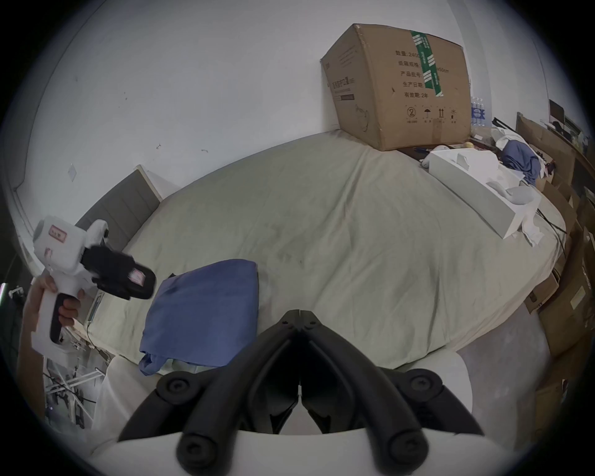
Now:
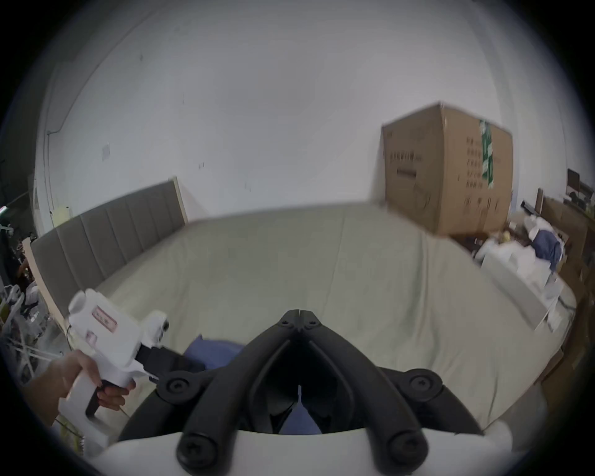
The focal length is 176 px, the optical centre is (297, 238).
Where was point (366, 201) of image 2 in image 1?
[319, 132]
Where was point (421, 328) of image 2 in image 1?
[337, 230]
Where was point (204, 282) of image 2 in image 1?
[172, 239]
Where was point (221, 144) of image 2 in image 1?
[170, 120]
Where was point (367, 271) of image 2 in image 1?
[297, 191]
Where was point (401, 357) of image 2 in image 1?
[310, 255]
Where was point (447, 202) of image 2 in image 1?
[384, 115]
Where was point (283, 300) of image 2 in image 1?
[224, 231]
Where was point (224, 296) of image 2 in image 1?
[185, 243]
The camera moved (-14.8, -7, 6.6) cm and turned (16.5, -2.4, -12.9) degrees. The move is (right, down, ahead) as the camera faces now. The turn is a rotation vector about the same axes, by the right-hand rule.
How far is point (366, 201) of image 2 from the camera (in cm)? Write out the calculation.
Match in image 1: (319, 132)
Lens distortion: too large to triangulate
Depth ≈ 108.9 cm
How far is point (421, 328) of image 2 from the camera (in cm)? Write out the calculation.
Match in image 1: (337, 230)
Lens distortion: too large to triangulate
Depth ≈ 24.3 cm
